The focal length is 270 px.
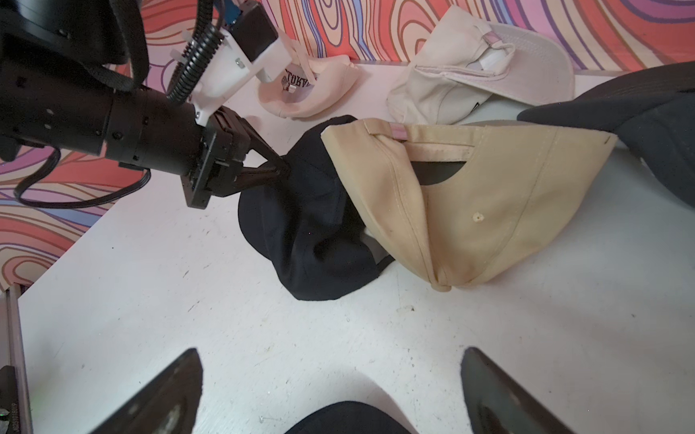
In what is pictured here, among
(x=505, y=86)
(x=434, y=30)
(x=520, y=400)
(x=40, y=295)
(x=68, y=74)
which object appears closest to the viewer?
(x=520, y=400)

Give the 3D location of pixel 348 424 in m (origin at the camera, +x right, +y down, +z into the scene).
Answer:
(0.000, 0.140, 0.200)

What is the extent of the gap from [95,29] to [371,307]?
279 millimetres

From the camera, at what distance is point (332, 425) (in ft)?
0.649

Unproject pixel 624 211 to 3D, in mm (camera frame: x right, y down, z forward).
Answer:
(245, -5, 252)

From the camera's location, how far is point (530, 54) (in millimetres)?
358

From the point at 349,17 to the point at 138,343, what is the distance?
23.78 inches

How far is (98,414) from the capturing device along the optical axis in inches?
11.90

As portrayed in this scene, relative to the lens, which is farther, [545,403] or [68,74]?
[545,403]

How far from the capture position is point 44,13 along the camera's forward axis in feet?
0.419

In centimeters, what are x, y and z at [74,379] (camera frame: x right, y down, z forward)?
(-35.6, 19.7, 33.9)

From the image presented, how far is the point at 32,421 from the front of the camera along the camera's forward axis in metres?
0.325

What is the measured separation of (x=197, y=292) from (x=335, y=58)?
485 millimetres

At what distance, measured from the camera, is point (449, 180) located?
27.5 cm

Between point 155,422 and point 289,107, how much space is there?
45.0 cm

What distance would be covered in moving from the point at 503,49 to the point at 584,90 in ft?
0.348

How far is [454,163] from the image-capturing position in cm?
29.1

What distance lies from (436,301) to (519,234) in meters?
0.089

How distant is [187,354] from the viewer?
3.49 inches

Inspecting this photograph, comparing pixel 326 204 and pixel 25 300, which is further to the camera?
pixel 25 300

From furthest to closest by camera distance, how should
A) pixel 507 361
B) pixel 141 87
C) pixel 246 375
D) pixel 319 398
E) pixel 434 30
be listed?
pixel 434 30 → pixel 246 375 → pixel 319 398 → pixel 507 361 → pixel 141 87

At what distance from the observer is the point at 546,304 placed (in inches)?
9.19

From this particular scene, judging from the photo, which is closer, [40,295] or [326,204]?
[326,204]
